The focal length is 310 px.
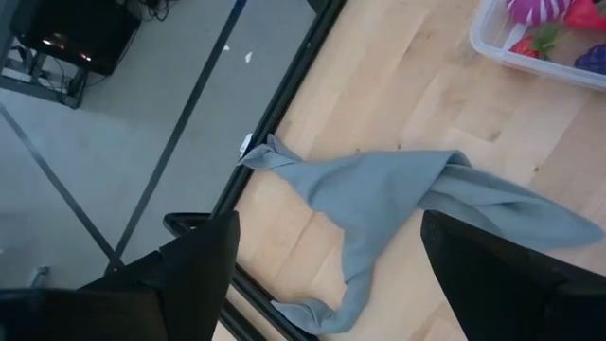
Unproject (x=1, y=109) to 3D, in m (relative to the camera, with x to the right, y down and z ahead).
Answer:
(-2.742, -0.575, 2.742)

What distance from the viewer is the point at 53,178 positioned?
2272mm

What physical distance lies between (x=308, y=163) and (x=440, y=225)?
0.990ft

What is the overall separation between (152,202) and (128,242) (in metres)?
0.310

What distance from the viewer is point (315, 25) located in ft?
1.367

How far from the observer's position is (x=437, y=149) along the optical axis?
350 mm

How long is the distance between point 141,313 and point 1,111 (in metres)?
3.857

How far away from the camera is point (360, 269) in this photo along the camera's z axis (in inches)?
13.69

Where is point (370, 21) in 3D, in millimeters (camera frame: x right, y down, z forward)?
(86, -200, 402)

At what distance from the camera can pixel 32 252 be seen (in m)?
2.286

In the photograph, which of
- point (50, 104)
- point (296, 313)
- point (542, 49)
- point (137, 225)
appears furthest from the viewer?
point (50, 104)

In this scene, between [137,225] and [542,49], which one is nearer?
[542,49]

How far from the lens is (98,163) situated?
6.759 feet

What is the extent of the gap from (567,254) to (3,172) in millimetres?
3669

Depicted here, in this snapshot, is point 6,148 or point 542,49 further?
point 6,148

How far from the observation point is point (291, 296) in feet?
1.346

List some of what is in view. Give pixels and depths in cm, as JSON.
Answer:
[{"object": "grey cloth", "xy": [399, 199], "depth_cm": 33.0}]

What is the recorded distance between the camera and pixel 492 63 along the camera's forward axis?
13.18 inches
